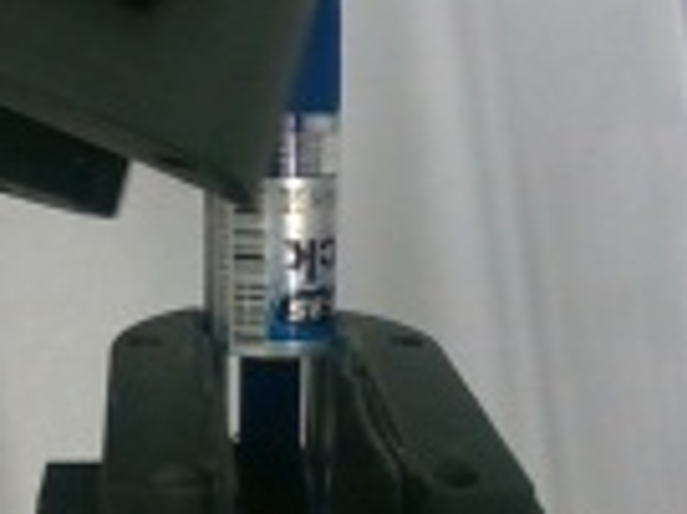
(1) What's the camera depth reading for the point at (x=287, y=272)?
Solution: 9.0 cm from the camera.
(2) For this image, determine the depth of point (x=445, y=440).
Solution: 8.3 cm or so.
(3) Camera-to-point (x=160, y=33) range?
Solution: Roughly 7.3 cm from the viewpoint.
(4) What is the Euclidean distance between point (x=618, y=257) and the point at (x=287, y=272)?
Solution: Best guess: 12.9 cm.
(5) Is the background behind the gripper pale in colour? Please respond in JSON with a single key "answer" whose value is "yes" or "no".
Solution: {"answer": "yes"}
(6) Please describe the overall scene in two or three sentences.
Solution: The dark grey-green parts of a gripper are visible at the upper left and along the bottom of the photo. Between them is an upright, cylindrical object with silver and blue colouring and dark printing. The background is a plain, pale surface with soft vertical shading, and the image is rather blurry.
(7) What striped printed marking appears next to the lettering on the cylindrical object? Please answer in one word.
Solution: Barcode
